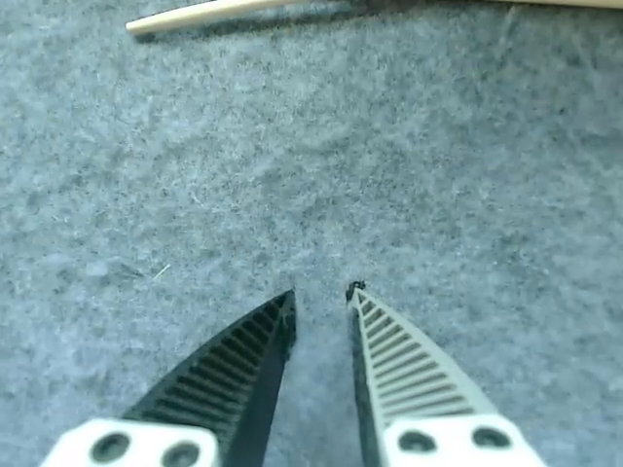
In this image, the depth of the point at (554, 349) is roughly 12.4 centimeters.
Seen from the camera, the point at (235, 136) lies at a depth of 14.7 centimeters.
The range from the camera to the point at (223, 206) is 14.5 centimeters.
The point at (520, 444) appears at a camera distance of 6.2 centimeters.
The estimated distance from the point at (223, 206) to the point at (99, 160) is 4.8 centimeters.
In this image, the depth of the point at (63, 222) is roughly 15.3 centimeters.
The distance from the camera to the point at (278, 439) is 13.4 centimeters.
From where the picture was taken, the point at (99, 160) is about 15.3 centimeters away.
